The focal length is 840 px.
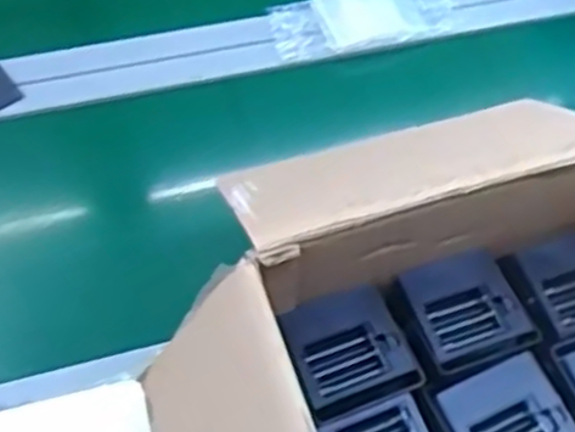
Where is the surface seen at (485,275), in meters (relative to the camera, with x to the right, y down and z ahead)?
(0.164, 0.049, 0.687)

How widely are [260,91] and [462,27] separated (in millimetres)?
263

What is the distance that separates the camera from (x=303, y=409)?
53.3cm

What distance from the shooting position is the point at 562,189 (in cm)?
65.2

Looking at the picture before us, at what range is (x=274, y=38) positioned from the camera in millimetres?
1006

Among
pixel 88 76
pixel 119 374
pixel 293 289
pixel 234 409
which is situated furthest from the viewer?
pixel 88 76

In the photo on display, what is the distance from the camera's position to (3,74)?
0.975m

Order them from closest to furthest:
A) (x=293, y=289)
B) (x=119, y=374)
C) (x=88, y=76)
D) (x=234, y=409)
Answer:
(x=234, y=409) → (x=293, y=289) → (x=119, y=374) → (x=88, y=76)

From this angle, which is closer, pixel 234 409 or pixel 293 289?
pixel 234 409

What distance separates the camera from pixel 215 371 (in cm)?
59.0

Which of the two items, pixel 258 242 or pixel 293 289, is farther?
pixel 293 289

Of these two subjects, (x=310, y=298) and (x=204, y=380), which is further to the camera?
(x=310, y=298)

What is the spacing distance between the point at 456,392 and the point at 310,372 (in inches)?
4.39

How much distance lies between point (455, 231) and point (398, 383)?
12.6 cm

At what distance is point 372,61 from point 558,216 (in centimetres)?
39.5

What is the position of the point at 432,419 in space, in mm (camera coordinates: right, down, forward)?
(110, 154, 635)

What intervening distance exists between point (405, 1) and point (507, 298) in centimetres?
47.8

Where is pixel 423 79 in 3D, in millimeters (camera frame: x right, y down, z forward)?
(181, -181, 1103)

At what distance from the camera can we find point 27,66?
0.985 meters

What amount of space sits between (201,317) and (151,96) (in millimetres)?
449

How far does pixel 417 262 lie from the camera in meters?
0.678

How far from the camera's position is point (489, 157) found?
0.632 meters

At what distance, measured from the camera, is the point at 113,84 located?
980 millimetres
